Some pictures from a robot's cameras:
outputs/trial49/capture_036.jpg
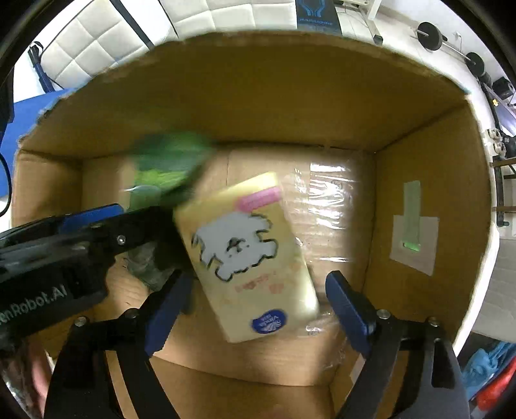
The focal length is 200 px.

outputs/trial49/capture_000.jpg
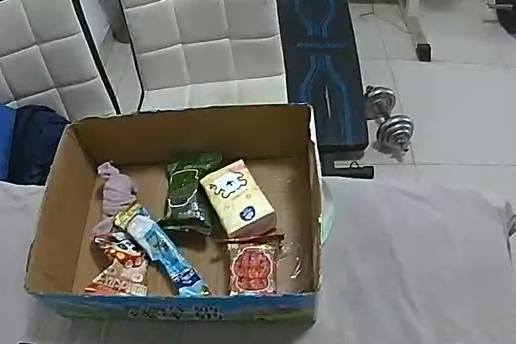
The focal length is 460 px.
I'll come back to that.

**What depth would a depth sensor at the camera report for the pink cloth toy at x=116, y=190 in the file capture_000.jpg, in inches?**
22.8 in

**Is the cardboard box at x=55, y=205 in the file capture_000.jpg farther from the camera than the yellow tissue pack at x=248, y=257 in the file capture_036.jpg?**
Yes

